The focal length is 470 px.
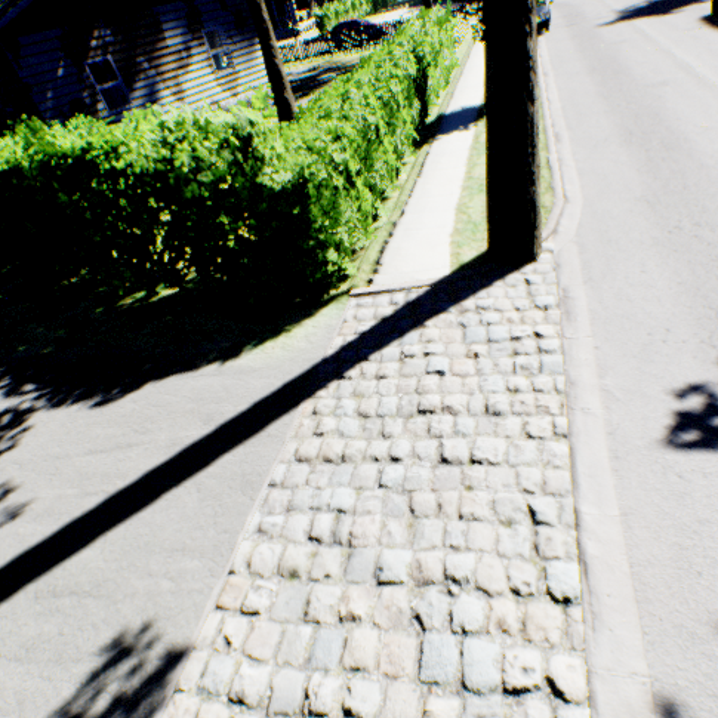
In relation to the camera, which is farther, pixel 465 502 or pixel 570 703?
pixel 465 502

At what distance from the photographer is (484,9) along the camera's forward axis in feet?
20.3

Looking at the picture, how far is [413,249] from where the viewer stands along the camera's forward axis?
8.98 m

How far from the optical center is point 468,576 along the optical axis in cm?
383

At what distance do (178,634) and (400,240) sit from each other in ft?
24.6

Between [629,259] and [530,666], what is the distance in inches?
247

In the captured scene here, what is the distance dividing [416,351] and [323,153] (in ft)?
12.5

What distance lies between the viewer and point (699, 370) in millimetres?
5117

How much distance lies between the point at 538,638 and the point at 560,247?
6.47 m

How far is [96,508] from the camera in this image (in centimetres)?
563

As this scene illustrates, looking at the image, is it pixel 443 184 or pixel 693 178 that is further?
pixel 443 184

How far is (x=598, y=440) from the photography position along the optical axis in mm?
4685

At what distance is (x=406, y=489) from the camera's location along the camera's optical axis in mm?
4714

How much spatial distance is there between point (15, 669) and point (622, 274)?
8.56m

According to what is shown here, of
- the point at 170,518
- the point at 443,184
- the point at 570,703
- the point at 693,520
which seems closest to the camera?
the point at 570,703

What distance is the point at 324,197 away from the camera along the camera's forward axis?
7.89m

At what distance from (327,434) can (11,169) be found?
27.5 feet

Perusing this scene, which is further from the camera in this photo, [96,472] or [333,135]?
[333,135]

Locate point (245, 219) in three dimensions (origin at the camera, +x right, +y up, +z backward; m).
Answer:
(-1.68, 2.04, -7.47)

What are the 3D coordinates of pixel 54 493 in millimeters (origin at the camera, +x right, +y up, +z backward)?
(-3754, -1695, -6005)

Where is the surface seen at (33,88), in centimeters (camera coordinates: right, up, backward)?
(-1025, 847, -1669)

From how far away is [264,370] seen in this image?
7.11 meters

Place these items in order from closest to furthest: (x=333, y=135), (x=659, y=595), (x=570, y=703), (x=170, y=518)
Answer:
(x=570, y=703) → (x=659, y=595) → (x=170, y=518) → (x=333, y=135)
